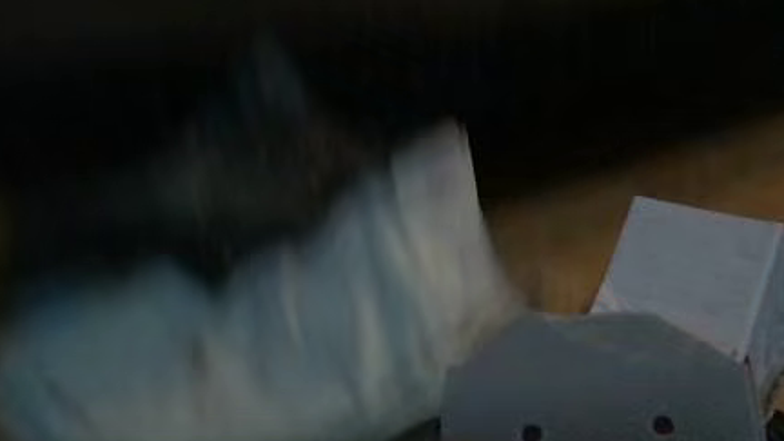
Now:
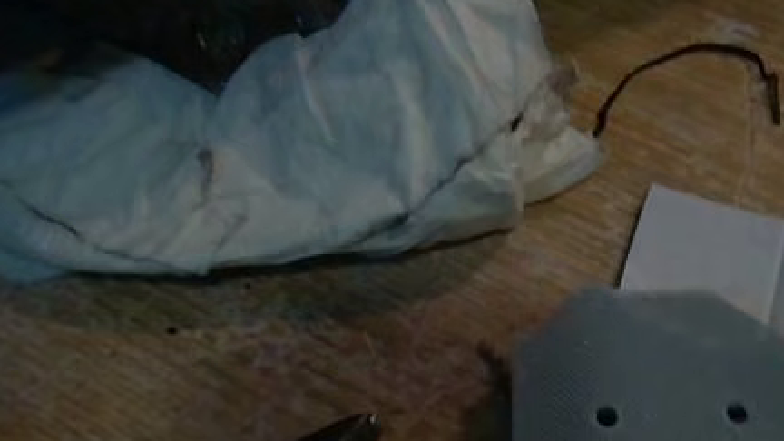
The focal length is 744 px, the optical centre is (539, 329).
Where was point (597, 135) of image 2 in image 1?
hidden
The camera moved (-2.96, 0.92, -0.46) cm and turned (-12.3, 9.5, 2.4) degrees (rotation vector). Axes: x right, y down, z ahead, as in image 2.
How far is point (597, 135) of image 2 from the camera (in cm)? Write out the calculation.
In image 1: hidden, so can't triangulate
Depth by eye ≈ 15.0 cm
